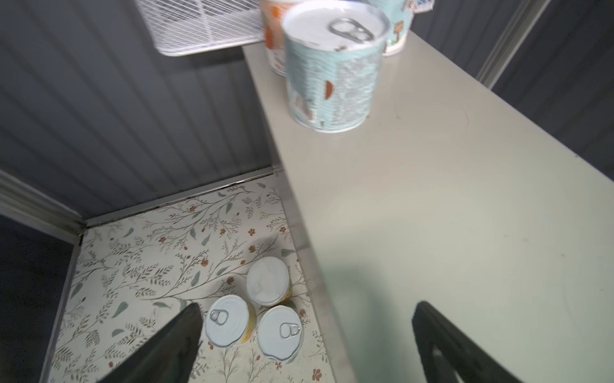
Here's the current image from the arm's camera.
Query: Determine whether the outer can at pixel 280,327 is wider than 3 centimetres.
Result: yes
